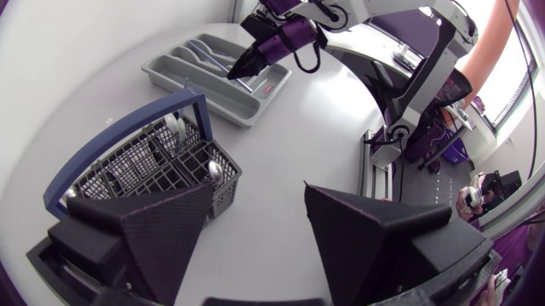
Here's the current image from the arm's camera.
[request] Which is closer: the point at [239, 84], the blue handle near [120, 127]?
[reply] blue handle near [120, 127]
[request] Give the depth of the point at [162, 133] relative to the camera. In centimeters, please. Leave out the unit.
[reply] 25.4
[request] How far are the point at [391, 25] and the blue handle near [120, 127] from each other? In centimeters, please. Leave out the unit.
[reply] 179.5
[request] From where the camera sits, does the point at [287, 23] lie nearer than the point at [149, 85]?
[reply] yes
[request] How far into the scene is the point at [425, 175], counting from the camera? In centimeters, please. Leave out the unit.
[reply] 146.7
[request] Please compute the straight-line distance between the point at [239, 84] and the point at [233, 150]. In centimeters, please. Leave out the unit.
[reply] 20.3
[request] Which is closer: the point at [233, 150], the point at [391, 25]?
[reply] point at [233, 150]
